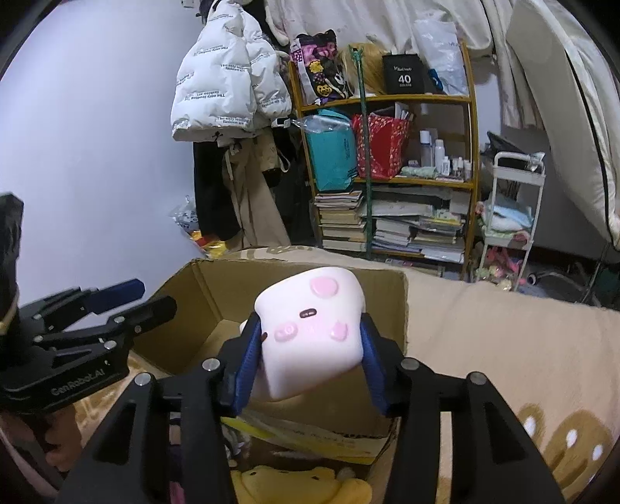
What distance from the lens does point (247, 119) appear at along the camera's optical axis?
0.68 m

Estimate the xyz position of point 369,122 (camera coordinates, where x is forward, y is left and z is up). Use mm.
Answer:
(754, -220, 494)

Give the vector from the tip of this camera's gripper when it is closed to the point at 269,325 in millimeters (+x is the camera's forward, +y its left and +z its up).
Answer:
(-26, 19, 6)

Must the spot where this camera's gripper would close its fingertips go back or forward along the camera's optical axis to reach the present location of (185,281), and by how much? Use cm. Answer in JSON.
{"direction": "forward", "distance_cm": 13.2}

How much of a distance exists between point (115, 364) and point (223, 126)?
75.4cm

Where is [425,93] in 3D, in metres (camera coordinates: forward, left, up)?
(0.643, -0.426, 0.600)

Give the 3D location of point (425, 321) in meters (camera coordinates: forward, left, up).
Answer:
(0.281, -0.154, -0.084)

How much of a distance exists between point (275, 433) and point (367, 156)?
854mm

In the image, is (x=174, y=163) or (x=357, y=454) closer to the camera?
(x=357, y=454)

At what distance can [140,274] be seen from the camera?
956mm

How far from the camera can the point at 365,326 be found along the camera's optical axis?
100 millimetres

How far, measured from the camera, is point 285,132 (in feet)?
3.39

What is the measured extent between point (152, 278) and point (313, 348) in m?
1.22

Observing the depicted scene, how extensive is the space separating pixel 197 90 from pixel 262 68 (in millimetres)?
259

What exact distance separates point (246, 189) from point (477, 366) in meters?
1.03

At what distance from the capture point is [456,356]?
0.22 metres

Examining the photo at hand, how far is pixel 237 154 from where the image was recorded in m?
0.90

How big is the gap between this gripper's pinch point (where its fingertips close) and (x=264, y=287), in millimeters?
140

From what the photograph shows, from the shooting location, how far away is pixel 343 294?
0.357 ft

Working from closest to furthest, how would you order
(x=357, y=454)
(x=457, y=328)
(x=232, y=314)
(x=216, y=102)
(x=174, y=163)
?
(x=357, y=454), (x=457, y=328), (x=232, y=314), (x=216, y=102), (x=174, y=163)

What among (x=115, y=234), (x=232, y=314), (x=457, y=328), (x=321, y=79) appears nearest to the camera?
(x=457, y=328)

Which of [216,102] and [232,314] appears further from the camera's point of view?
[216,102]

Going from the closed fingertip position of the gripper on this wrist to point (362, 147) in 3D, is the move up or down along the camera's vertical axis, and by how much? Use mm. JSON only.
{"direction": "up", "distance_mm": 453}

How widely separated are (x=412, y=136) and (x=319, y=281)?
99.2 centimetres

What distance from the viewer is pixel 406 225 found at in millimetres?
933

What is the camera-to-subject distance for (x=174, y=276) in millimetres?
245

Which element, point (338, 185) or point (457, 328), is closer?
point (457, 328)
